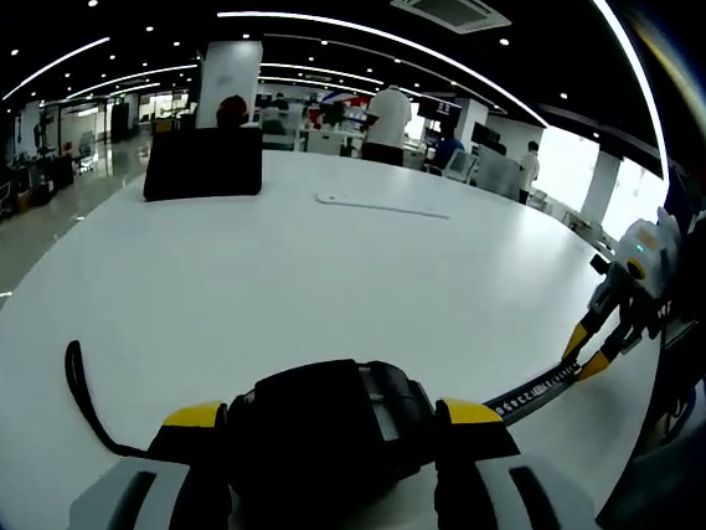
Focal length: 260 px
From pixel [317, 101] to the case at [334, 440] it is 696.5 cm.
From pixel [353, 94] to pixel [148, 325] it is 702.9 cm.
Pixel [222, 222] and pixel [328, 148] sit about 311.5 cm from each other.
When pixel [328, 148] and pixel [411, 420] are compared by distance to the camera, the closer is pixel [411, 420].
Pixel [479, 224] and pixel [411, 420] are 61.9 cm apart.
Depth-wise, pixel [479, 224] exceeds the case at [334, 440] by 53.4 cm.
